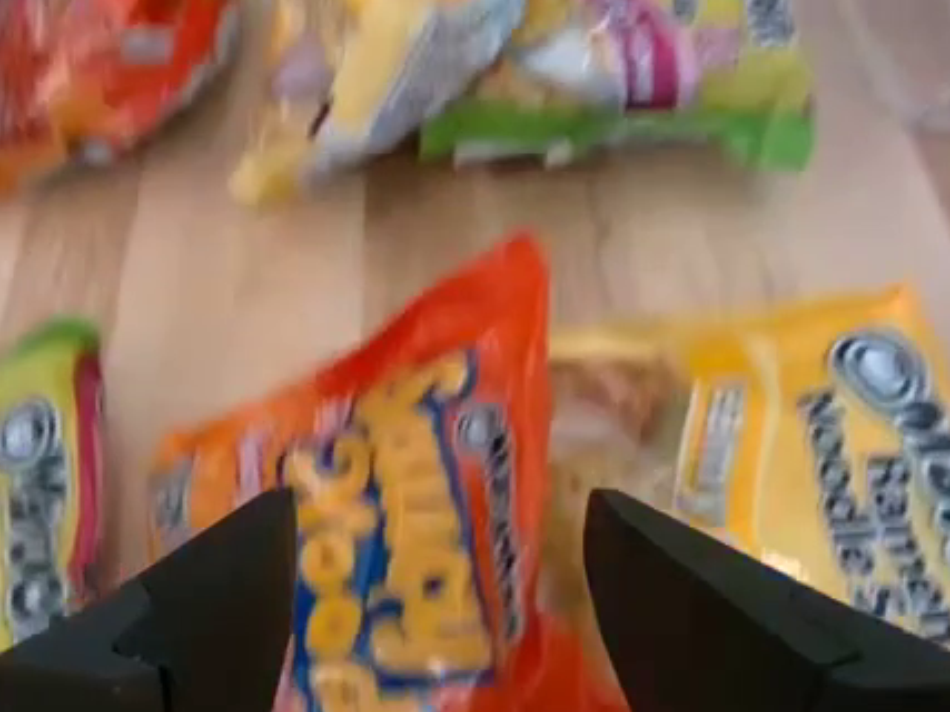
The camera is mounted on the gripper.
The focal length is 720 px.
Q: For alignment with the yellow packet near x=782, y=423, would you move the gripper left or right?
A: right
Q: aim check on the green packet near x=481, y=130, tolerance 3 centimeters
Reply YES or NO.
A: NO
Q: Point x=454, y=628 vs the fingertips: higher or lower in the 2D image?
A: lower
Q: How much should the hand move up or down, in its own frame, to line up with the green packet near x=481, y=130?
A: 5.5 centimeters up
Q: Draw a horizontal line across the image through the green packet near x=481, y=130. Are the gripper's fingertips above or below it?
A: below
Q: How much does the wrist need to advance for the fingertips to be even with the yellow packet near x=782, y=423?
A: 4.7 centimeters
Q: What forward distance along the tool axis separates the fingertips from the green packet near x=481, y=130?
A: 15.9 centimeters
